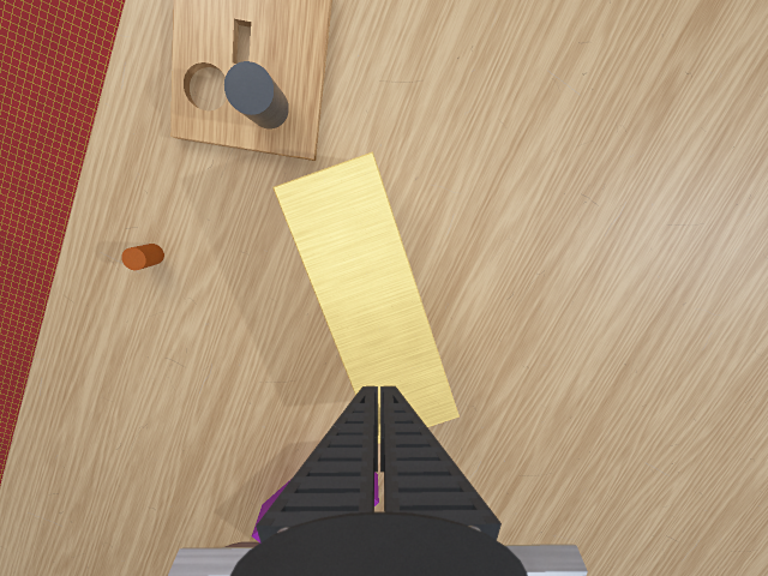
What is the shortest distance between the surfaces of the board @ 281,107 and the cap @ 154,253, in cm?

8 cm.

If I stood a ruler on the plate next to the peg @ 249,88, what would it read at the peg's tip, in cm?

4 cm.

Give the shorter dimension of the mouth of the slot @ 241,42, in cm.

1 cm.

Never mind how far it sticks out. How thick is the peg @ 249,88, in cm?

3 cm.

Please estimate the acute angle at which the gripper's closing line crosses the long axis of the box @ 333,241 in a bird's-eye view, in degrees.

71°.

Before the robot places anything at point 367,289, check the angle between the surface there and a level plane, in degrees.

0°.

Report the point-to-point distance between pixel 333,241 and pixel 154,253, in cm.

14 cm.

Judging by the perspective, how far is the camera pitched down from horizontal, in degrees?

76°.

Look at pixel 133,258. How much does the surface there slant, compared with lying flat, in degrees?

0°.

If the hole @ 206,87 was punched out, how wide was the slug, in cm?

3 cm.

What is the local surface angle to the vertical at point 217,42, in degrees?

90°.

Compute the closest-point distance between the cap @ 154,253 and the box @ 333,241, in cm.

11 cm.

